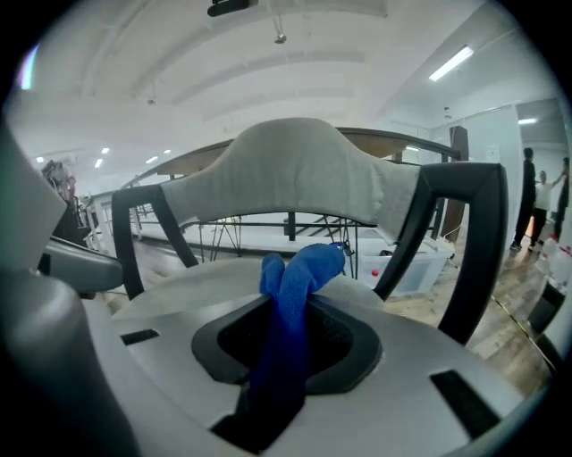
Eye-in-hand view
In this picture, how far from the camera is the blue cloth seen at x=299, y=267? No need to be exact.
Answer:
11 centimeters
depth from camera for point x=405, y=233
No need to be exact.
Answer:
15 centimeters
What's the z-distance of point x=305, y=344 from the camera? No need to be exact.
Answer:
8 centimeters
